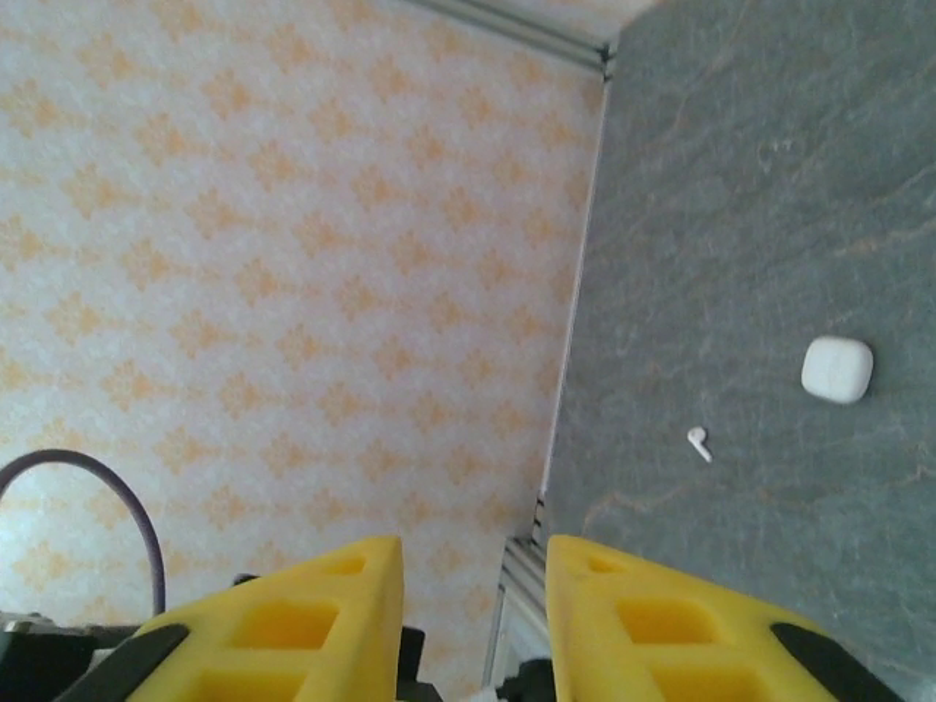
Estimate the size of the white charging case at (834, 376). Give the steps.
Actual span ≈ 4.6 cm
Endpoints: (829, 401), (844, 338)
Span in pixels = √((844 - 829)² + (401 - 338)²) = 65 px
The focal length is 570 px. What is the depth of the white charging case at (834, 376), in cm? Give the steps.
Distance from the camera = focal length × actual span / span in pixels = 570 × 4.6 / 65 = 40.3 cm
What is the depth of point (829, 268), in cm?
44.1
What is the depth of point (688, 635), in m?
0.071
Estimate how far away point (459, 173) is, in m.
0.786
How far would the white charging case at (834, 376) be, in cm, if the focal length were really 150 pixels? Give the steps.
Distance from the camera = focal length × actual span / span in pixels = 150 × 4.6 / 65 = 10.6 cm
